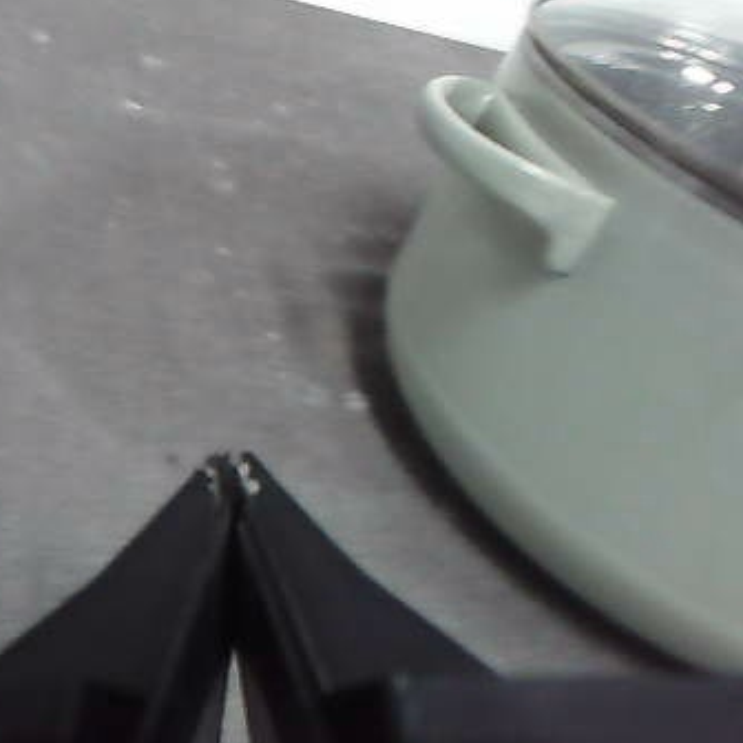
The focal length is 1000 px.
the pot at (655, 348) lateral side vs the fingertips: right
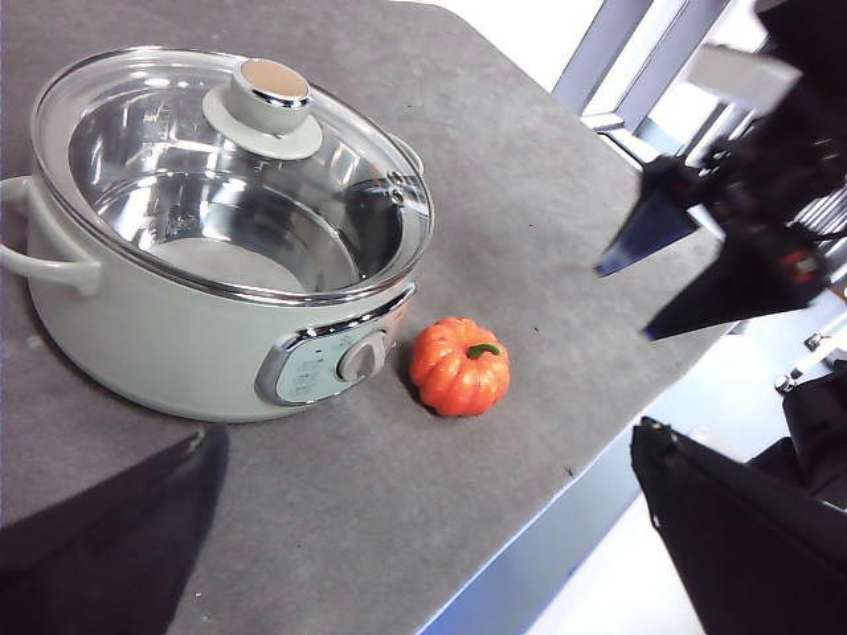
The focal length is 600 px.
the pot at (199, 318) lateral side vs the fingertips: left
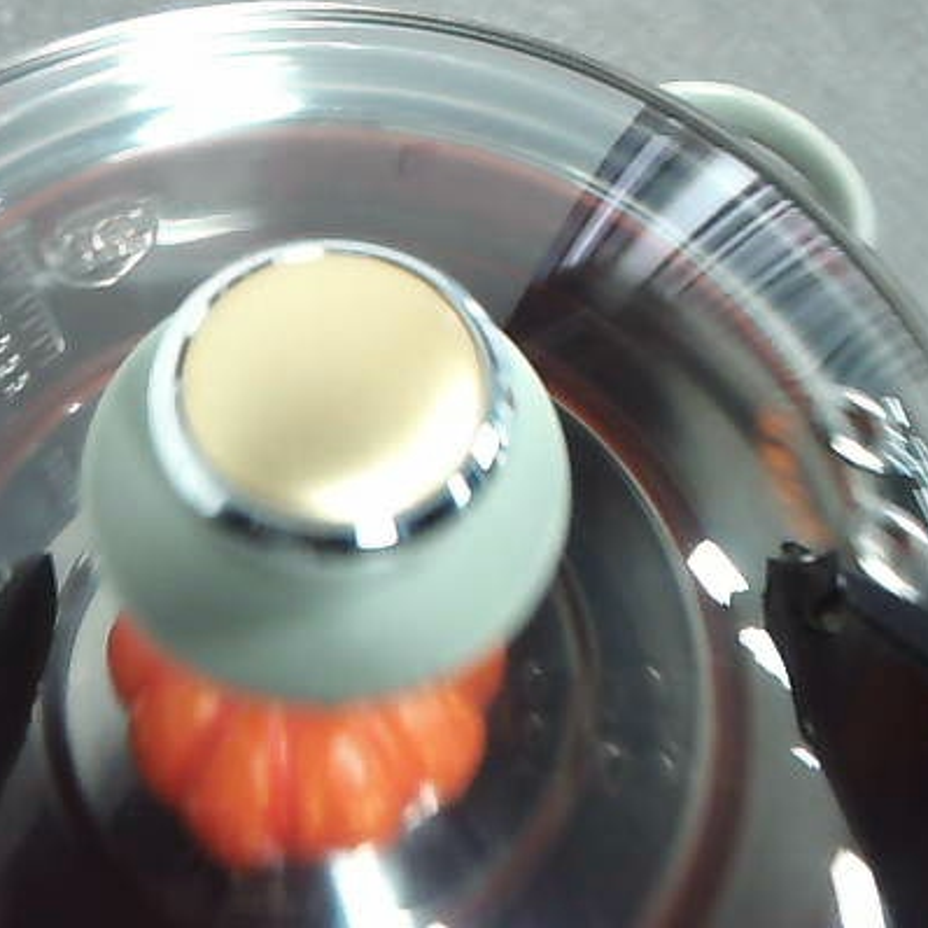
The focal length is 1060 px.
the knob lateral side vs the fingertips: left
